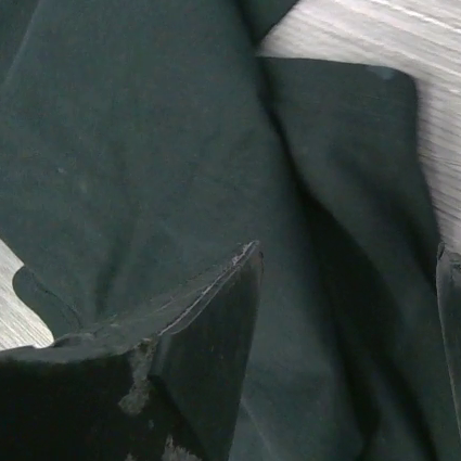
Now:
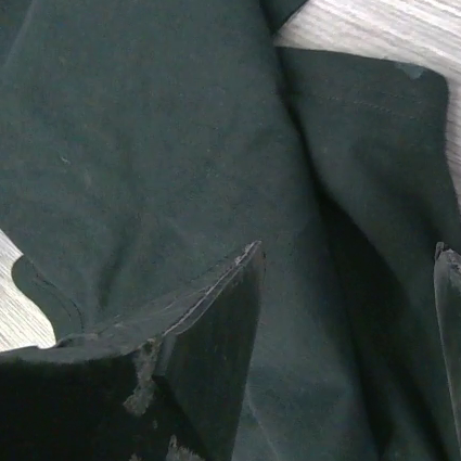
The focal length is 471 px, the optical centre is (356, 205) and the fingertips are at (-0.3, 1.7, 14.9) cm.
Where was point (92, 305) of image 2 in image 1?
[90, 310]
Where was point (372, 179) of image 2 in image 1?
[350, 176]
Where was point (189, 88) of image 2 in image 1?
[177, 99]
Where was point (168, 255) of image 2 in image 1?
[161, 258]
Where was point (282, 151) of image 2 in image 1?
[264, 153]
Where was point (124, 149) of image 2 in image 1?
[116, 157]
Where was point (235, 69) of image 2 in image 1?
[219, 78]
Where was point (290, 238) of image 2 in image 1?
[274, 235]
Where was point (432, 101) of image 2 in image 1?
[403, 100]
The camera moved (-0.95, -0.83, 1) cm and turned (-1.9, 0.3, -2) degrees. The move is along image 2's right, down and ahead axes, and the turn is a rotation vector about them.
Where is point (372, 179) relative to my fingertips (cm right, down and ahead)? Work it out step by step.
In image 1: (350, 176)
Lens distortion: small
Corrected for the turn = (350, 176) rotated by (1.9, -0.3, 2) degrees = (349, 160)
Parallax in x = 349 - 372 = -23 px
Pixels from centre = 349 - 356 = -7 px
Depth = (focal length · move right - pixels from centre · move ahead) / parallax = (471 · (-0.95) - (-7) · 1) / (-23) = (-447.45 - (-7)) / (-23) = -440.45 / (-23) = 19.1 cm
Right of the camera = (x - centre x) · depth / focal length = (372 - 356) · 19.1 / 471 = 0.6 cm
Down from the camera = (y - centre y) · depth / focal length = (179 - 205) · 19.1 / 471 = -1.1 cm
Offset = (right, down, depth) - fingertips = (0.6, -1.1, 19.1) - (-0.3, 1.7, 14.9) = (0.9, -2.8, 4.2) cm
Between the fingers? no
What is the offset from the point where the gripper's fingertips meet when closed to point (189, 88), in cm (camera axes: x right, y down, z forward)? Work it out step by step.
In image 1: (177, 99)
Lens distortion: small
Corrected for the turn = (177, 99) rotated by (1.9, -0.3, 2) degrees = (177, 76)
Parallax in x = 177 - 189 = -12 px
Pixels from centre = 177 - 356 = -179 px
Depth = (focal length · move right - pixels from centre · move ahead) / parallax = (471 · (-0.95) - (-179) · 1) / (-12) = (-447.45 - (-179)) / (-12) = -268.45 / (-12) = 22.4 cm
Right of the camera = (x - centre x) · depth / focal length = (189 - 356) · 22.4 / 471 = -7.9 cm
Down from the camera = (y - centre y) · depth / focal length = (88 - 205) · 22.4 / 471 = -5.6 cm
Offset = (right, down, depth) - fingertips = (-7.9, -5.6, 22.4) - (-0.3, 1.7, 14.9) = (-7.6, -7.3, 7.5) cm
Between the fingers? no
